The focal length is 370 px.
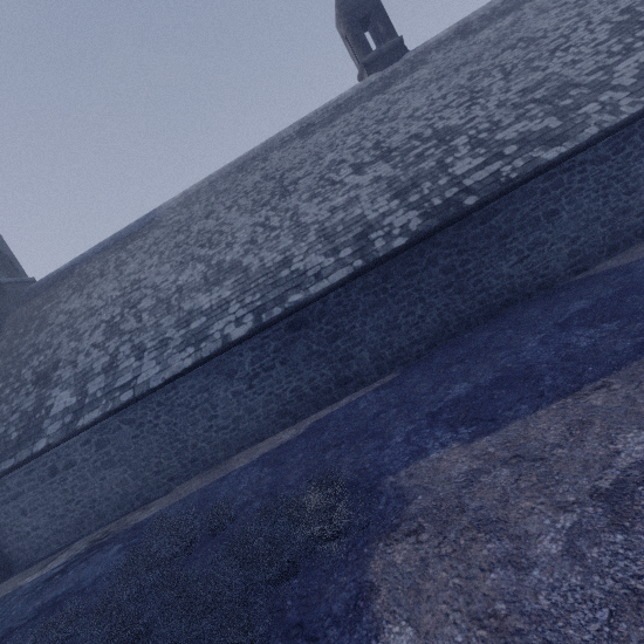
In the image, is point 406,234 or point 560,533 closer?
point 560,533

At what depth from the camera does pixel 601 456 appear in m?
4.30

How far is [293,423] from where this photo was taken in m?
10.5

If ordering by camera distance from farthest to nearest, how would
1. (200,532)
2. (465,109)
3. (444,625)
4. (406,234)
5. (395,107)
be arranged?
1. (395,107)
2. (465,109)
3. (406,234)
4. (200,532)
5. (444,625)

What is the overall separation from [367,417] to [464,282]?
4.35 m

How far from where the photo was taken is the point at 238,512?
694 cm

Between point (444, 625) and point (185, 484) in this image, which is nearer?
point (444, 625)

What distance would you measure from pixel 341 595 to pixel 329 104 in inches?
633

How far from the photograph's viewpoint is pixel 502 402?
20.5 feet

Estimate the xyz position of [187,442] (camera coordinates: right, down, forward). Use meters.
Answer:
(-3.81, 3.40, 10.62)

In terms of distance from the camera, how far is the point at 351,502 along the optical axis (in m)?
5.87

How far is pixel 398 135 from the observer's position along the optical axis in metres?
12.2

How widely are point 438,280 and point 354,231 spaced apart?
2.66m

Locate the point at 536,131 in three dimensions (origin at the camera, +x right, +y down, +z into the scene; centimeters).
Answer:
(560, -498, 983)

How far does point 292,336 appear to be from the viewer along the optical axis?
10086mm

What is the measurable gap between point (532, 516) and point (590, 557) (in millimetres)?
680

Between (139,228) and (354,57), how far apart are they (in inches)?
456

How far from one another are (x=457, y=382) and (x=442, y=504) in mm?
3307

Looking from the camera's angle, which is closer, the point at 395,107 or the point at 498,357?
the point at 498,357

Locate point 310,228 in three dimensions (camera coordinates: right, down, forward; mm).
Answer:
(-341, -2804, 11201)

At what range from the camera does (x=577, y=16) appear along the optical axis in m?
12.0

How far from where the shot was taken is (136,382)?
10.5 meters

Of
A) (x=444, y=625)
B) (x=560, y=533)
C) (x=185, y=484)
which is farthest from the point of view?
(x=185, y=484)
